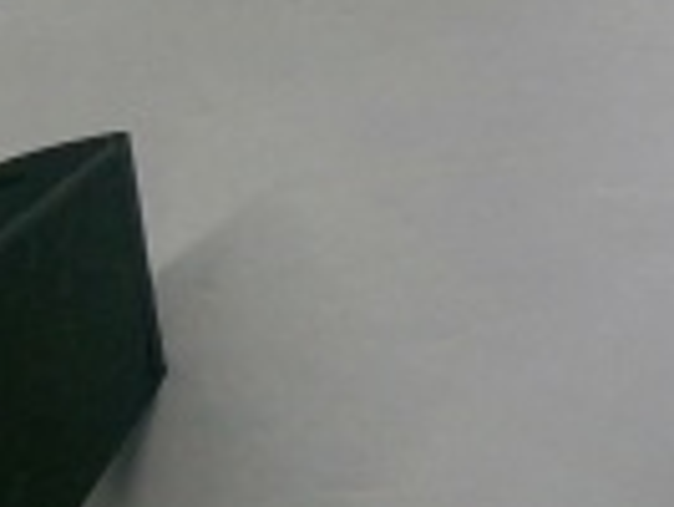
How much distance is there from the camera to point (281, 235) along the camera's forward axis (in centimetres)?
10.8

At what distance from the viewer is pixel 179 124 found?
0.12 metres

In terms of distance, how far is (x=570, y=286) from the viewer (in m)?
0.10

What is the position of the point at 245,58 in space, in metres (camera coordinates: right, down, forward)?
(-0.009, -0.020, 0.117)

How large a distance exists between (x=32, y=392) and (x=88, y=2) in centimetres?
5.5

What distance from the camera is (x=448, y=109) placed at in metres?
0.11

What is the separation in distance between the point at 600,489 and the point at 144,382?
0.133 ft

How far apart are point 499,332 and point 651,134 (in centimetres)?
2.5

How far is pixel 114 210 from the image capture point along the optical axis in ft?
0.30

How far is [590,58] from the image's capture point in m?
0.11

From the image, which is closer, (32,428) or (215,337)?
(32,428)

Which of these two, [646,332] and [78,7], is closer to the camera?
[646,332]

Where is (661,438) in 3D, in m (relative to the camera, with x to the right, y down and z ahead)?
(0.029, 0.016, 0.094)

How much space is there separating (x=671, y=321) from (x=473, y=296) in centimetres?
1.8

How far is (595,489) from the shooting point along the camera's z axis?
0.09 meters

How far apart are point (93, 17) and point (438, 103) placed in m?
0.04

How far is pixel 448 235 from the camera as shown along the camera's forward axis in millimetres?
105

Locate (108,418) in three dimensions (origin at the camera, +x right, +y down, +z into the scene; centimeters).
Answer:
(-1.6, 1.2, 8.9)

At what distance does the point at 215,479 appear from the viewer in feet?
0.33

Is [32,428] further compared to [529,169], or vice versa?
[529,169]
